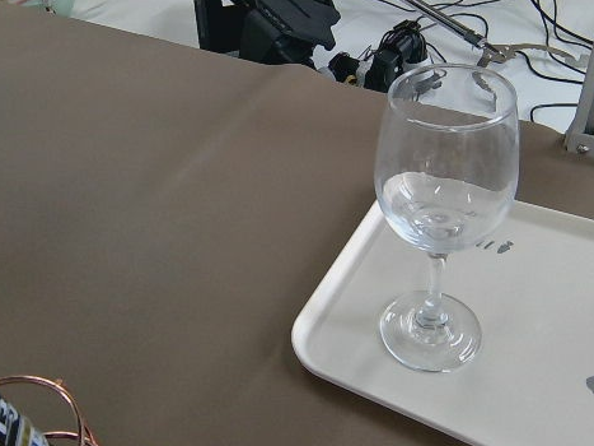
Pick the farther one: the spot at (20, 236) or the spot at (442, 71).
The spot at (20, 236)
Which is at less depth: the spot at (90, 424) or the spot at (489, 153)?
The spot at (489, 153)
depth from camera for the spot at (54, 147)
65.4 centimetres
